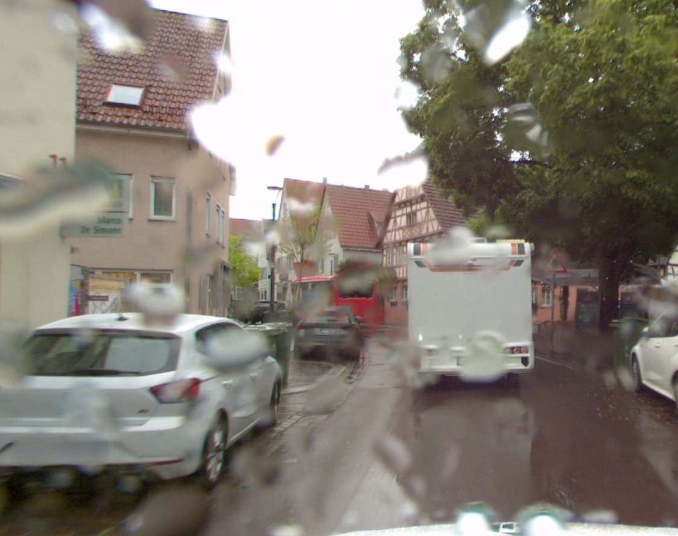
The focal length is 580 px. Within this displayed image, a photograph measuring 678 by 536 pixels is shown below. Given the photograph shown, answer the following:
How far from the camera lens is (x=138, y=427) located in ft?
16.2

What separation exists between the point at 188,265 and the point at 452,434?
12056mm

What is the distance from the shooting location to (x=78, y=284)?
35.2 feet

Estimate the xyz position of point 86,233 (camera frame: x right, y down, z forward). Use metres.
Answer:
(-3.32, -0.45, 9.60)

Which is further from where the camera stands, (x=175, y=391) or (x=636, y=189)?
(x=636, y=189)

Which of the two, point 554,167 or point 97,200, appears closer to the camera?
point 97,200

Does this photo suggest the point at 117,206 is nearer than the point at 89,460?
No

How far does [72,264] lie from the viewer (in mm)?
9908

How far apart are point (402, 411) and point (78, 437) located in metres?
4.46

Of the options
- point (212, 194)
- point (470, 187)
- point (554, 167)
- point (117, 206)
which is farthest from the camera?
point (212, 194)

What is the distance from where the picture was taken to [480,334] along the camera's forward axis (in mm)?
9854

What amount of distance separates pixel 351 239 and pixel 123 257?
99.9ft

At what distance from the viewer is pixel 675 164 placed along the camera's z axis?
9713mm

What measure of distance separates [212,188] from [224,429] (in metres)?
18.4

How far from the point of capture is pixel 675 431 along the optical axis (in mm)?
6741

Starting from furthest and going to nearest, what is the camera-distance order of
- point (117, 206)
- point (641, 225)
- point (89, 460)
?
point (641, 225) → point (117, 206) → point (89, 460)

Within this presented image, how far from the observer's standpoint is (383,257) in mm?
41427

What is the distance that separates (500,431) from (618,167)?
524cm

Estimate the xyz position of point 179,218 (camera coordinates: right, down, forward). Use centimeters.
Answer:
(-442, -142, 1986)

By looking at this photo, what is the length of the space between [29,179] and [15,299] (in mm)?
1570

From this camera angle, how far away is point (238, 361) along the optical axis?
6.30 meters

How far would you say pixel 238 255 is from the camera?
45077 millimetres

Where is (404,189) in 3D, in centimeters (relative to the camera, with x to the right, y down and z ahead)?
(454, -500, 3816)
